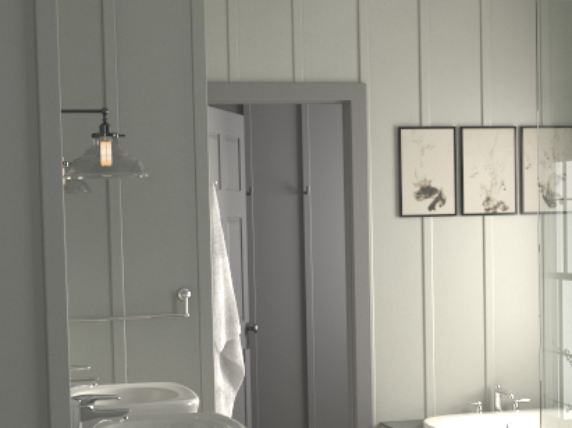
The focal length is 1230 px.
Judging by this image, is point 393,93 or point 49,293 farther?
point 393,93

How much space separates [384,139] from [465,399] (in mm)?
1422

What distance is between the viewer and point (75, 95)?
193 inches

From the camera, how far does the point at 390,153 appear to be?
633 centimetres

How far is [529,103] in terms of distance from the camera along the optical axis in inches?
257

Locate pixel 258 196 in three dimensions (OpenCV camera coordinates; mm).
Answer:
(-169, -103, 7489)

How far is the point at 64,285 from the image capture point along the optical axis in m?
3.12

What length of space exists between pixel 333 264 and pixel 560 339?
10.4 feet

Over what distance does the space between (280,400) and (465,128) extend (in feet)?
7.06

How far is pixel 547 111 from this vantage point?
462 cm

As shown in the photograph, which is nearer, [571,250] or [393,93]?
[571,250]

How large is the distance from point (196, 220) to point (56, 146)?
192 centimetres

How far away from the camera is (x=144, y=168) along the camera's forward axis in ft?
10.6

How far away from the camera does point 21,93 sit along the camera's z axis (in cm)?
311

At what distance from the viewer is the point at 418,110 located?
20.9 feet

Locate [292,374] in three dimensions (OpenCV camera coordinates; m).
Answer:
(0.04, 0.99, 7.53)

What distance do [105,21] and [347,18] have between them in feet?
5.63

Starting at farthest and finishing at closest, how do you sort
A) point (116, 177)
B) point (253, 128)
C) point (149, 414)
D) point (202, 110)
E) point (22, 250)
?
point (253, 128) > point (202, 110) > point (149, 414) > point (116, 177) > point (22, 250)

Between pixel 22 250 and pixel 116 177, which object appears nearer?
pixel 22 250

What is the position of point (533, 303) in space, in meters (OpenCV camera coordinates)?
(1.31, 0.48, 6.53)

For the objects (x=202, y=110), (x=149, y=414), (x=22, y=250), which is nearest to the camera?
(x=22, y=250)

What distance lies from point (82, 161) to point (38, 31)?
1.14 feet

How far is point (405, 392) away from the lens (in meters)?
6.34
